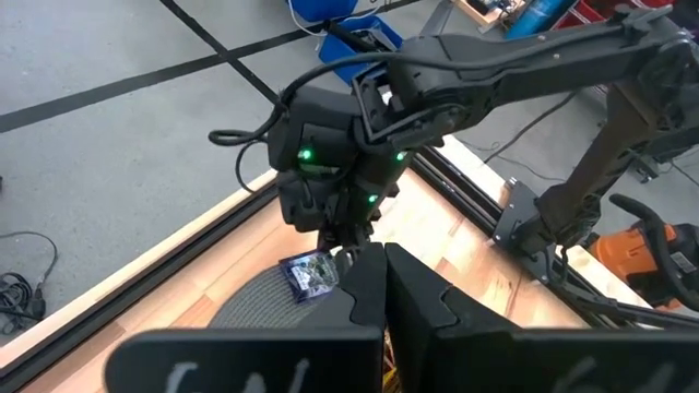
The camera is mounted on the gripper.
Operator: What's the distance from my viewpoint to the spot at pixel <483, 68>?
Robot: 26.2 centimetres
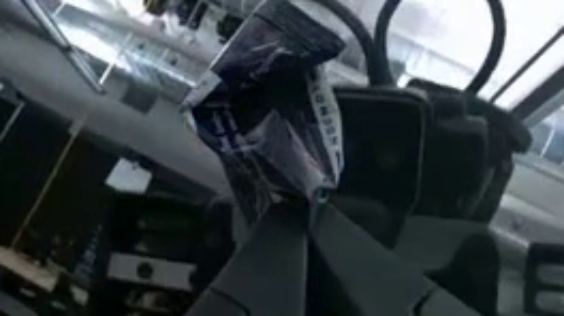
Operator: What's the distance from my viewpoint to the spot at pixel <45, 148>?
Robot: 493.1 centimetres
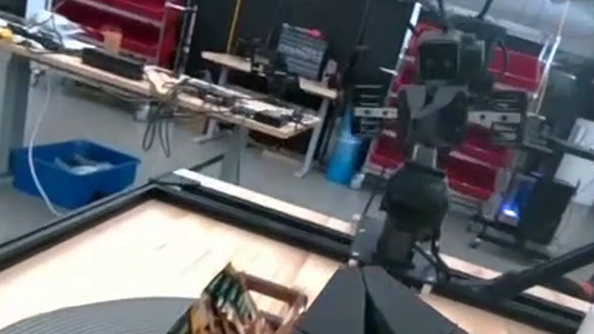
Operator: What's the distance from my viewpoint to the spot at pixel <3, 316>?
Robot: 40.3 centimetres
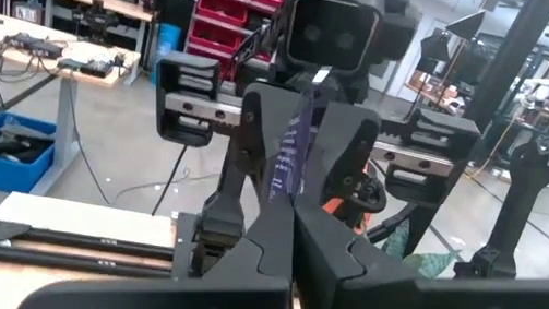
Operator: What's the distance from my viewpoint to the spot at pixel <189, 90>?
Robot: 21.1 centimetres
